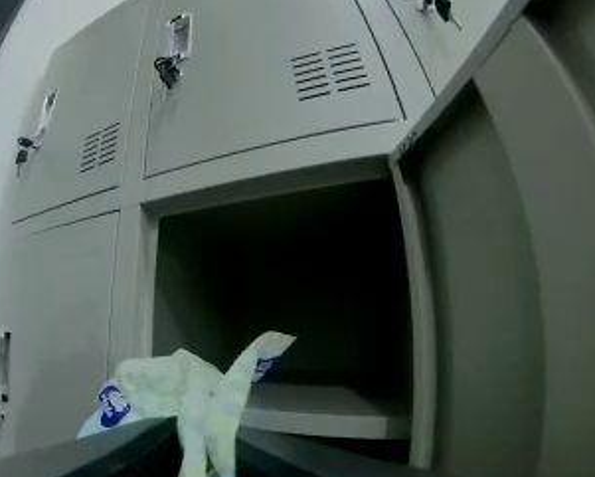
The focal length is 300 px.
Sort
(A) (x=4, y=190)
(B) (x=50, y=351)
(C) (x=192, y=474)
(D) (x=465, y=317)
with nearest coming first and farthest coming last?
(C) (x=192, y=474), (D) (x=465, y=317), (B) (x=50, y=351), (A) (x=4, y=190)

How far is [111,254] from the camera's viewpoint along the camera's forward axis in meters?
0.28

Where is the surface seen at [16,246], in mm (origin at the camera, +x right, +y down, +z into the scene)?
(-422, 1, 325)

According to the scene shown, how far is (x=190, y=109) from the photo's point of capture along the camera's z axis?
0.31 m

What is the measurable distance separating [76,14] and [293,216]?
87.6 cm

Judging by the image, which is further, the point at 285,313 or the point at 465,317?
the point at 285,313

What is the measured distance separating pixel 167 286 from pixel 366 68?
0.32 metres

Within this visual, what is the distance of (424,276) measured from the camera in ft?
0.72

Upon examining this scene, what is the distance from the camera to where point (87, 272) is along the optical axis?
28.0 centimetres

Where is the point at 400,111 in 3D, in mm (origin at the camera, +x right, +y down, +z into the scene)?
(92, -108, 262)

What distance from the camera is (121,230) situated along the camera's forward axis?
11.26 inches

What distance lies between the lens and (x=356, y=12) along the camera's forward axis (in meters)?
0.30

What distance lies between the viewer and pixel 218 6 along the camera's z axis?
0.36 m

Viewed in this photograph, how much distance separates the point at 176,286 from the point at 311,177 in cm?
21.9

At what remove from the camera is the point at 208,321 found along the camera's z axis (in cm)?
45.3

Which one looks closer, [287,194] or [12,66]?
[287,194]

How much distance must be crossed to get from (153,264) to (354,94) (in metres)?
0.26
